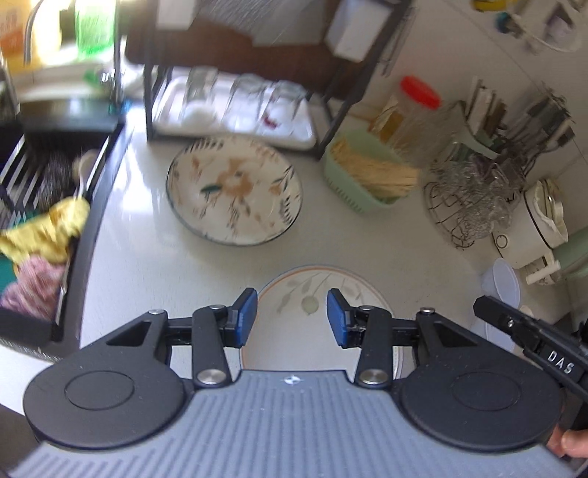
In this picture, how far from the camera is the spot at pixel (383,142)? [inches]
approximately 19.4 inches
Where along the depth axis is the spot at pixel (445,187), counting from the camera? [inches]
approximately 19.8 inches
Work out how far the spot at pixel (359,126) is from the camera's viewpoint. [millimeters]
approximately 585 millimeters
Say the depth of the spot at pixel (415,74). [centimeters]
approximately 46.9 centimeters
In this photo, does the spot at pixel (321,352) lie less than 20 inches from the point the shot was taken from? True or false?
true
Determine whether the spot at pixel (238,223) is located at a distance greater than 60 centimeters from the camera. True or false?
false
